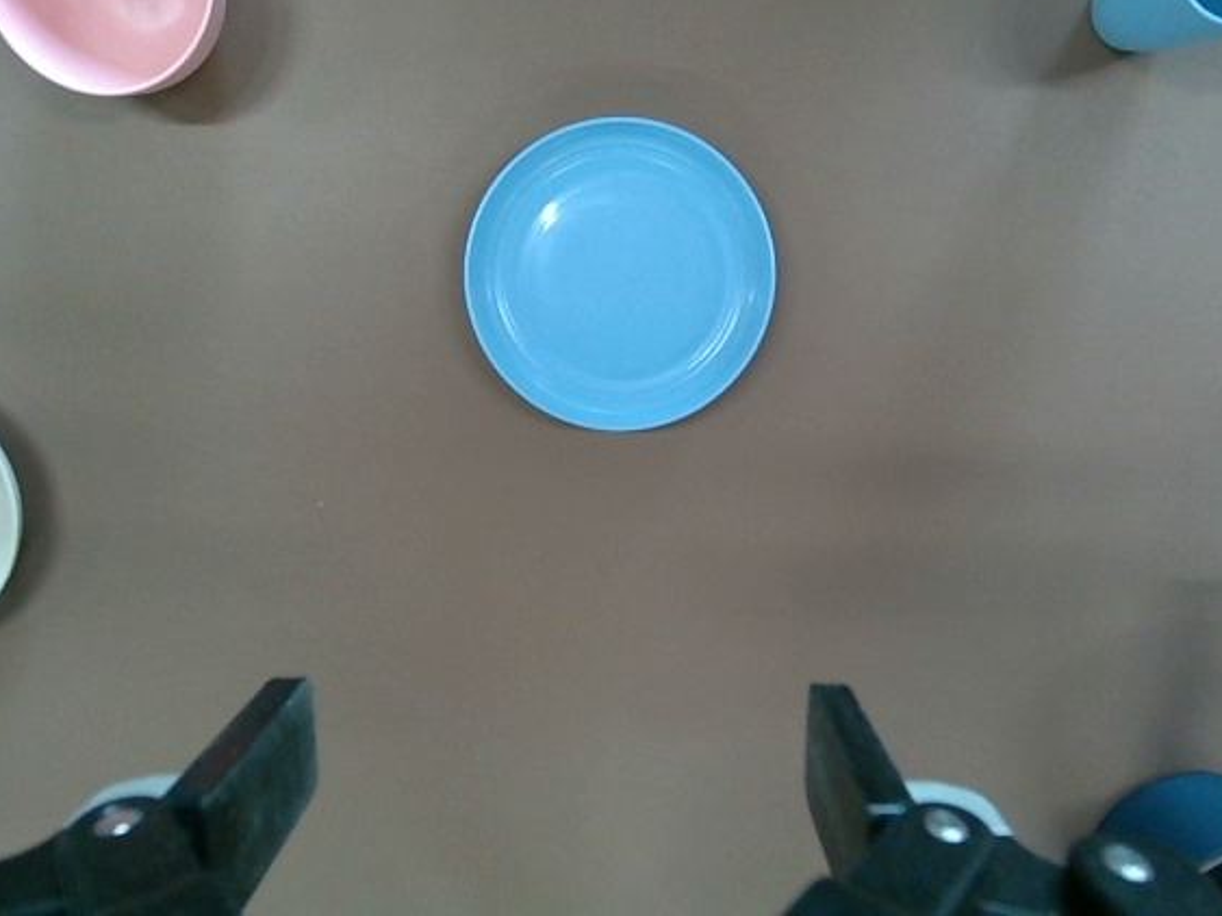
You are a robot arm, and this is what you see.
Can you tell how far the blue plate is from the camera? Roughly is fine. 22 in
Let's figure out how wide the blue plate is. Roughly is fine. 8 in
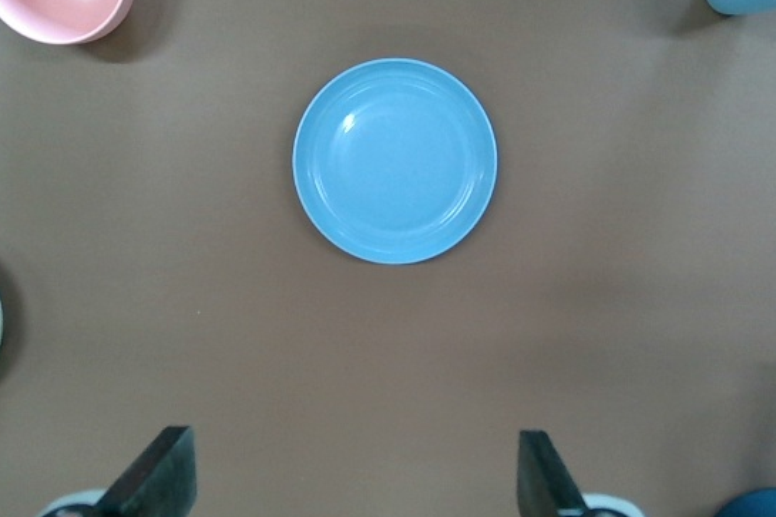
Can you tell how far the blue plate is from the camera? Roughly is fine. 22 in
